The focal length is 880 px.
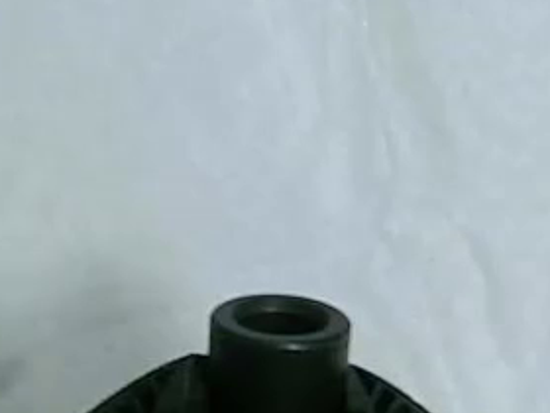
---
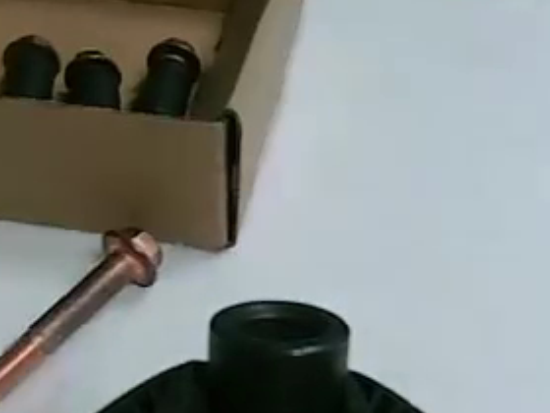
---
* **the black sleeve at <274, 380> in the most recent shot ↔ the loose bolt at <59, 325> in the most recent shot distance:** 142 millimeters
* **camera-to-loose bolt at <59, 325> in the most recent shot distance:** 251 millimeters
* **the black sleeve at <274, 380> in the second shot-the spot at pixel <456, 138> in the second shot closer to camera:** the black sleeve at <274, 380> in the second shot
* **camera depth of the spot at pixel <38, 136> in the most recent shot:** 267 millimeters
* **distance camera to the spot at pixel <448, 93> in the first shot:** 186 millimeters
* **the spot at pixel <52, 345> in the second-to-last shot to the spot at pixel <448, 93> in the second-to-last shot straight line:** 97 millimeters
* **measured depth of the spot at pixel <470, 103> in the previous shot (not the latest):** 185 millimeters
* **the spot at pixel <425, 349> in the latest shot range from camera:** 257 millimeters
